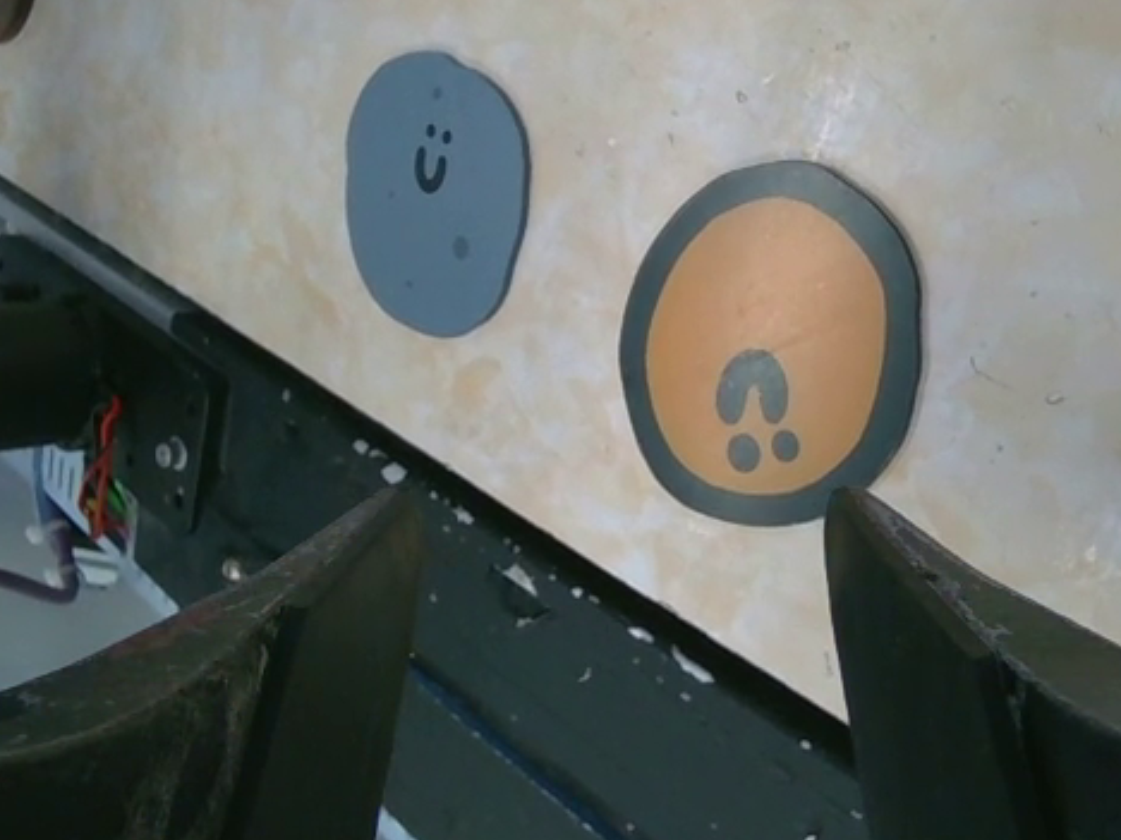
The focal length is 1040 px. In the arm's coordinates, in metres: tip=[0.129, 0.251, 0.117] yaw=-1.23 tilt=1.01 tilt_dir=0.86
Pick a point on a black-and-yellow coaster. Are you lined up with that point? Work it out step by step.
Black-and-yellow coaster: pixel (772, 350)
Going straight down, the gripper lands at: (920, 442)
Gap right in the picture ≈ -0.038 m
Gap up in the picture ≈ 0.020 m
Picture right, in the arm's axes = (cos(yaw), sin(yaw)) = (cos(-1.23), sin(-1.23)) = (0.334, -0.942)
Picture up, in the arm's axes = (-sin(yaw), cos(yaw)) = (0.942, 0.334)
Move = gap right * picture right + gap up * picture up = -0.038 * (0.334, -0.942) + 0.020 * (0.942, 0.334) = (0.006, 0.042) m
Target = tip + move = (0.129, 0.251) + (0.006, 0.042) = (0.135, 0.293) m
Distance to move = sqrt(0.006^2 + 0.042^2) = 0.042 m
Lined up (within 0.02 m)? 0.042 >= 0.02, so no
